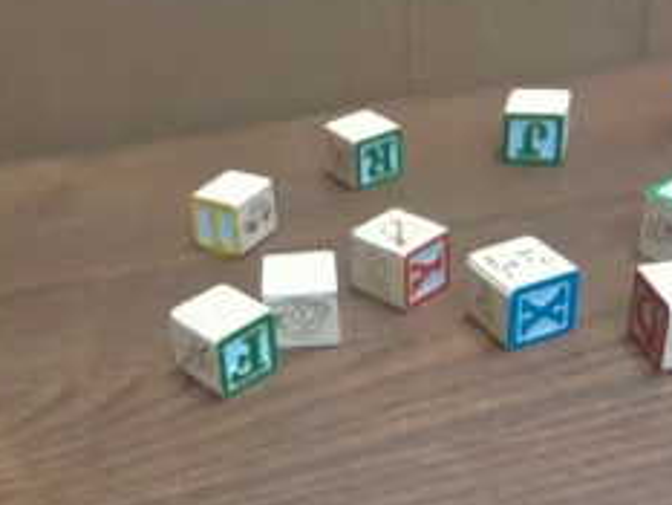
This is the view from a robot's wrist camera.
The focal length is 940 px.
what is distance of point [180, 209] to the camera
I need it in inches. Looks like 20.8 in.
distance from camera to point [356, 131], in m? 0.523 m, roughly.
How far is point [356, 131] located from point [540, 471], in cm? Somewhere around 23.6 cm.
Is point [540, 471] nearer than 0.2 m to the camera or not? no
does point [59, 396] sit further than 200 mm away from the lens yes
